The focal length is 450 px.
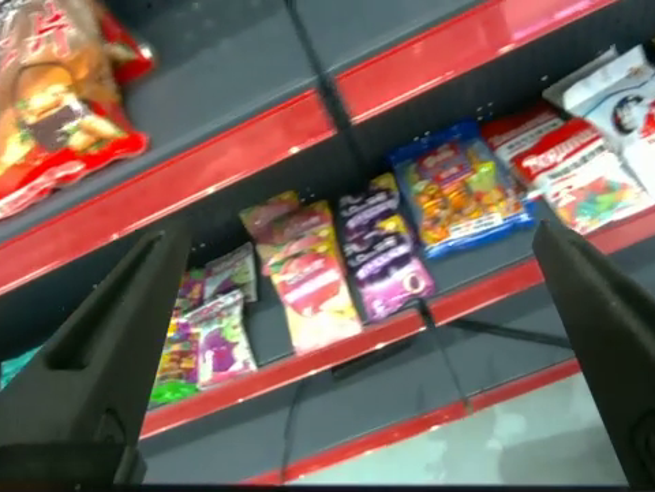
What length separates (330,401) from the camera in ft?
3.393

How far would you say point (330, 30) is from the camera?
389mm

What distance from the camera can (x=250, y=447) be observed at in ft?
3.413

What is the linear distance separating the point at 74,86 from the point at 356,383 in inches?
33.05

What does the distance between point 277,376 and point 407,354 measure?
41.0 centimetres

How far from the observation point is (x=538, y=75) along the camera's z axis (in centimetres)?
77.4

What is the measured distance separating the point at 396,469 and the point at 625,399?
1035mm

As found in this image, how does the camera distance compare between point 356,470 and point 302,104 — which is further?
point 356,470

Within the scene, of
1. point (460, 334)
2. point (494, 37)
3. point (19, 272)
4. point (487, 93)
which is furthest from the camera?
point (460, 334)

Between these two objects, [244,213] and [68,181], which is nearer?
[68,181]

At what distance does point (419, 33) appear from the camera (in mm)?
343

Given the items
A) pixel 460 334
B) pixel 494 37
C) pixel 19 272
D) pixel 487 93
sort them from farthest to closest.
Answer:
pixel 460 334 > pixel 487 93 > pixel 19 272 > pixel 494 37

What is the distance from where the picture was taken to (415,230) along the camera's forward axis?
2.398ft

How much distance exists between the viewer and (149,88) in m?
0.460

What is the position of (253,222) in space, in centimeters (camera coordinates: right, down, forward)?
(-13.9, -4.2, 84.5)

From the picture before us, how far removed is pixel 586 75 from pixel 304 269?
545 mm

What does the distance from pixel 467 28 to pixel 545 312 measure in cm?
80.2

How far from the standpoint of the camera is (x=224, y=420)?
109.4 cm

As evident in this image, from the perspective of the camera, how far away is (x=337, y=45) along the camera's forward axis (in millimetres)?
371

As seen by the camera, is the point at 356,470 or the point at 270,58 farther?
the point at 356,470

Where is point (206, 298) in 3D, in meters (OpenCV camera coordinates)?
(-0.216, 0.096, 0.809)

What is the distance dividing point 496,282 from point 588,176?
7.98 inches

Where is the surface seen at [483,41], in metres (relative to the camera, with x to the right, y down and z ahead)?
(0.117, -0.153, 0.342)
